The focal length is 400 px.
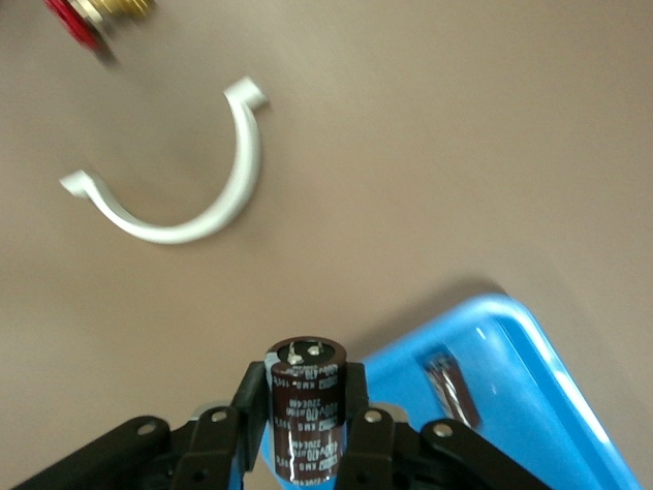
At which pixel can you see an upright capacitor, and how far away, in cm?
(304, 415), 13.7 cm

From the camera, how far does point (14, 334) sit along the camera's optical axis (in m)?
0.412

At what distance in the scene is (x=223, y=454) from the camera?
94 mm

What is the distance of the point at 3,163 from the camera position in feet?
1.289

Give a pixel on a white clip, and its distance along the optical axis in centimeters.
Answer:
[185, 234], 35.1 centimeters

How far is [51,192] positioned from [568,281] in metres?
0.483

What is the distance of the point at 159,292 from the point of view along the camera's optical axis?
1.262 ft

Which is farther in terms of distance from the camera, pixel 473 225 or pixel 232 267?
pixel 232 267

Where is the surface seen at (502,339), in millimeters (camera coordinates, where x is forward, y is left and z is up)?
(343, -153, -82)

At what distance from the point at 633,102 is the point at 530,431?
287mm

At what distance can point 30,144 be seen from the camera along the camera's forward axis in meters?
0.387

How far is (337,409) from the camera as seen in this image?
14.2 cm

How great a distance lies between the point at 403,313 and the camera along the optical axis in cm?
35.5

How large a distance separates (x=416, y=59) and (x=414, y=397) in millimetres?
293

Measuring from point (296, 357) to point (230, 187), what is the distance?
0.741 feet

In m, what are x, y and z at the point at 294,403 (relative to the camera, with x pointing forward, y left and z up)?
(0.137, 0.011, -0.055)

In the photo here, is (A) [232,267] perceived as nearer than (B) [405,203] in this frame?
No

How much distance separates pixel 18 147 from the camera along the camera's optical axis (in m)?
0.389

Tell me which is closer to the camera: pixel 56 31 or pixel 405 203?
pixel 405 203
